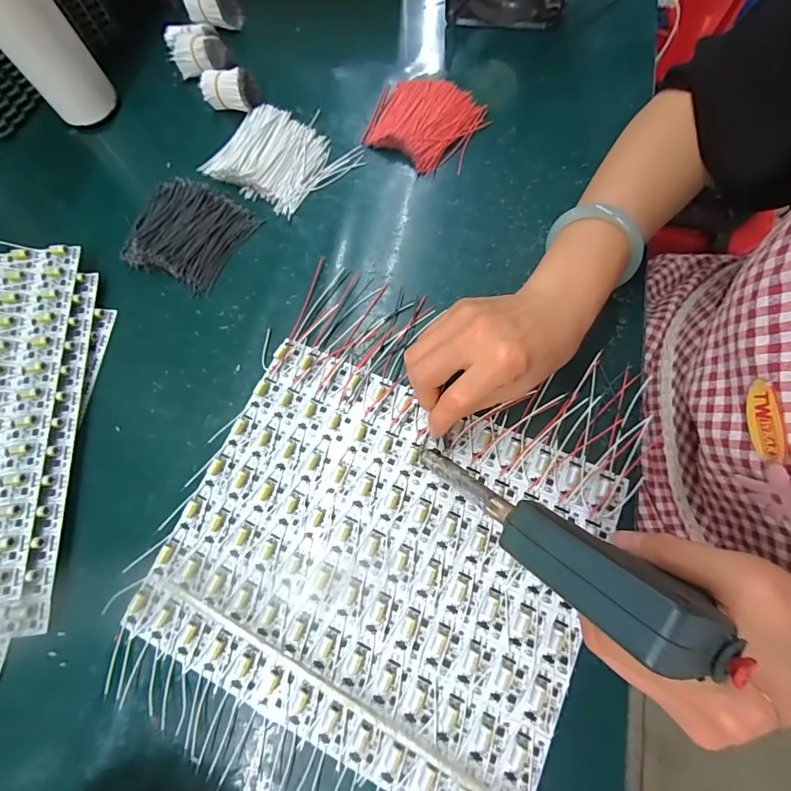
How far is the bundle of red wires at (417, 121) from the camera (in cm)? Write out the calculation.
Edges: (379, 98), (466, 144)
Physical size ≈ 9.6 cm
Size in the image = √((466 − 379)² + (144 − 98)²) = 98 px
Focal length ≈ 400 px
Depth = focal length × physical size / size in the image = 400 × 9.6 / 98 = 39.2 cm
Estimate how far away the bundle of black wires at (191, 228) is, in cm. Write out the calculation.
Edges: (200, 182), (147, 269)
Physical size ≈ 9.4 cm
Size in the image = √((200 − 147)² + (269 − 182)²) = 102 px
Depth = focal length × physical size / size in the image = 400 × 9.4 / 102 = 36.9 cm
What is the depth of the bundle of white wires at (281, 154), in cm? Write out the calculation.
Edges: (198, 169), (364, 150)
Physical size ≈ 16.1 cm
Size in the image = √((364 − 198)² + (169 − 150)²) = 167 px
Depth = focal length × physical size / size in the image = 400 × 16.1 / 167 = 38.6 cm
